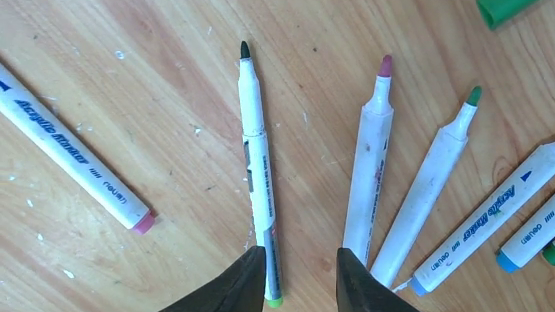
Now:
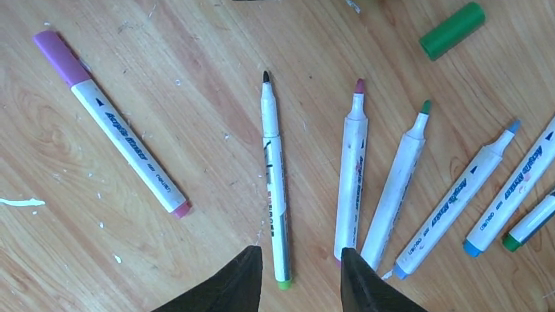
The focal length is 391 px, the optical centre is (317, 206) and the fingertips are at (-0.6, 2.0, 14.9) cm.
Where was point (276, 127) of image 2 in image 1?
[260, 121]
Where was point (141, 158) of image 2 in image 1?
[79, 162]
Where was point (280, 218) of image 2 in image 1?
[266, 233]
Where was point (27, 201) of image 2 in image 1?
out of view
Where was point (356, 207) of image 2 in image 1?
[371, 220]
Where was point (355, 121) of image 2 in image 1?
[378, 116]
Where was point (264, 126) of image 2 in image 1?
[243, 120]
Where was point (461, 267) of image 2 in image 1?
[489, 278]
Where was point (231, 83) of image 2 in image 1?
[199, 57]
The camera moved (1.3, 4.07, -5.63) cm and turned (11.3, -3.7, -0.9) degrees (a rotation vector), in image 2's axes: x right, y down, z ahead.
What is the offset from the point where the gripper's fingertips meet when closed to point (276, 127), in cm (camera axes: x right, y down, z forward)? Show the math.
In image 1: (260, 121)
Lens distortion: small
Without the rotation = (260, 121) rotated by (-11.3, 3.7, 0.9) degrees = (287, 199)
Disparity in y = 199 - 127 = 72 px
Pixels from centre = 199 - 206 = -7 px
Depth = (focal length * move down - pixels from centre * move ahead) / disparity = (391 * 4.07 - (-7) * (-5.63)) / 72 = (1591.37 - 39.41) / 72 = 1551.96 / 72 = 21.6 cm
Right of the camera = (x - centre x) * depth / focal length = (276 - 317) * 21.6 / 391 = -2.3 cm
Down from the camera = (y - centre y) * depth / focal length = (127 - 206) * 21.6 / 391 = -4.4 cm
Offset = (right, down, depth) - fingertips = (-2.3, -4.4, 21.6) - (-0.6, 2.0, 14.9) = (-1.7, -6.4, 6.7) cm
Between the fingers? no
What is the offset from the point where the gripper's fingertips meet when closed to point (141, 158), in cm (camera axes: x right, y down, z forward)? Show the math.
In image 1: (79, 162)
Lens distortion: small
Without the rotation = (79, 162) rotated by (-11.3, 3.7, 0.9) degrees = (113, 236)
Disparity in y = 236 - 158 = 78 px
Pixels from centre = 236 - 206 = 30 px
Depth = (focal length * move down - pixels from centre * move ahead) / disparity = (391 * 4.07 - 30 * (-5.63)) / 78 = (1591.37 - (-168.9)) / 78 = 1760.27 / 78 = 22.6 cm
Right of the camera = (x - centre x) * depth / focal length = (141 - 317) * 22.6 / 391 = -10.2 cm
Down from the camera = (y - centre y) * depth / focal length = (158 - 206) * 22.6 / 391 = -2.8 cm
Offset = (right, down, depth) - fingertips = (-10.2, -2.8, 22.6) - (-0.6, 2.0, 14.9) = (-9.6, -4.8, 7.7) cm
Between the fingers? no
